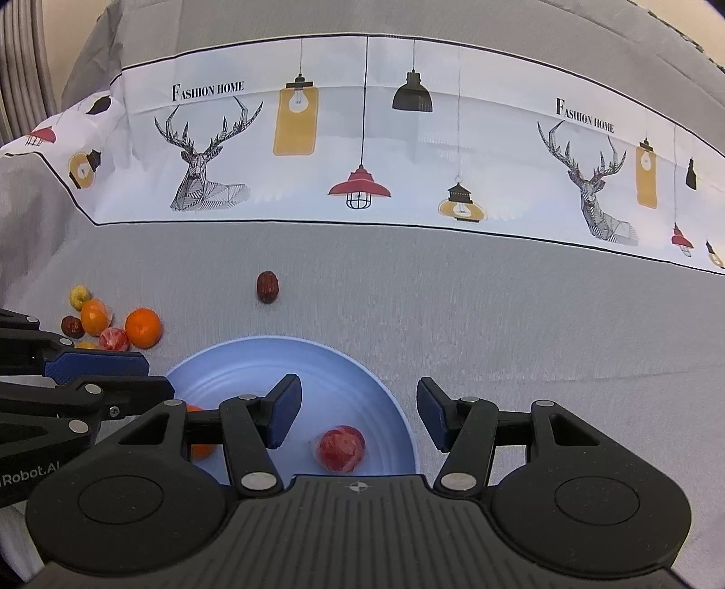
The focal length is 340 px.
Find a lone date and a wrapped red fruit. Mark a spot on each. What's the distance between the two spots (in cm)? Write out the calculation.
Lone date: pixel (268, 286), depth ≈ 31.0 cm
Wrapped red fruit: pixel (340, 448), depth ≈ 19.6 cm
Gap in the image plane ≈ 12.9 cm
Depth gap = 31.0 − 19.6 = 11.4 cm
Straight-line distance = √(gap in the image plane² + depth gap²) = √(12.9² + 11.4²) = 17.2 cm
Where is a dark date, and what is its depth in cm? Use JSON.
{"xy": [72, 326], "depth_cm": 25.7}
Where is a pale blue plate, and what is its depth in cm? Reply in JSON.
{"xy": [355, 400], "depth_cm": 23.6}
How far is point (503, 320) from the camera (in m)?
0.305
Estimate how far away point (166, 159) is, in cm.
46.2
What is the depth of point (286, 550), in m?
0.038
